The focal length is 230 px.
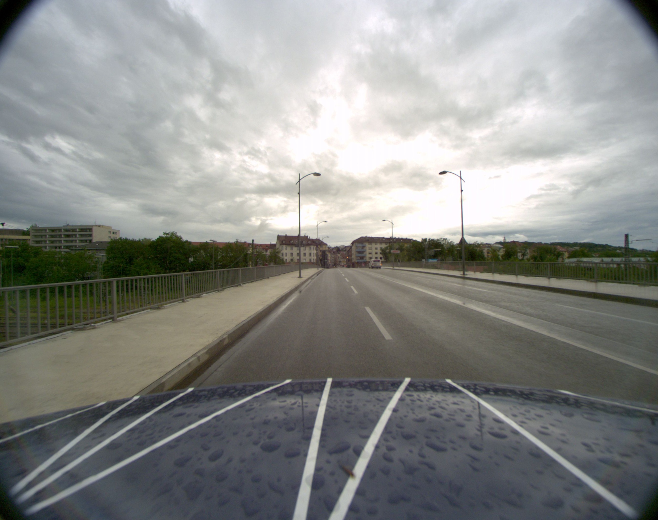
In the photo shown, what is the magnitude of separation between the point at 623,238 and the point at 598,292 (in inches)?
2398

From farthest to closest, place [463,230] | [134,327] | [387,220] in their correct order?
[387,220] → [463,230] → [134,327]

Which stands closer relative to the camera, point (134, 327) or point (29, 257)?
point (134, 327)

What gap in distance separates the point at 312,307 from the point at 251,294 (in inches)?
139

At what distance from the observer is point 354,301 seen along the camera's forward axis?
915 cm

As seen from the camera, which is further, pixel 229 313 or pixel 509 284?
pixel 509 284

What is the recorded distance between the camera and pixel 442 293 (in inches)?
405

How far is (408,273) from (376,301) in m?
18.0

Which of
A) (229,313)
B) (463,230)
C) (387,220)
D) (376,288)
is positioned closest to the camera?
(229,313)

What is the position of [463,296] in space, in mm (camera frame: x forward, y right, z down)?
(9879, 5690, 1444)

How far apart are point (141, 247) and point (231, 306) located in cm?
9269

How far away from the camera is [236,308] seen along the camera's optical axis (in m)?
7.44

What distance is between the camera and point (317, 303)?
9.02 metres

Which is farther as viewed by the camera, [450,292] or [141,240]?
[141,240]

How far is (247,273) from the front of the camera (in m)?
13.7

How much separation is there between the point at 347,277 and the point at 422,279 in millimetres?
6150

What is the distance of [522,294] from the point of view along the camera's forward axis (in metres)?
10.3

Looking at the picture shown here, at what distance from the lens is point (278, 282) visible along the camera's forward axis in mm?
15471

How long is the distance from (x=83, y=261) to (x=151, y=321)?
100 metres

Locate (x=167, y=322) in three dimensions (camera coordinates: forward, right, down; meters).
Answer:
(5.79, -4.08, 1.50)

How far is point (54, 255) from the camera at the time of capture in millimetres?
70669

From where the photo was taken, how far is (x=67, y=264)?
70.0 meters

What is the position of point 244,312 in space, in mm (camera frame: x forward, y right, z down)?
(6888, -2550, 1495)
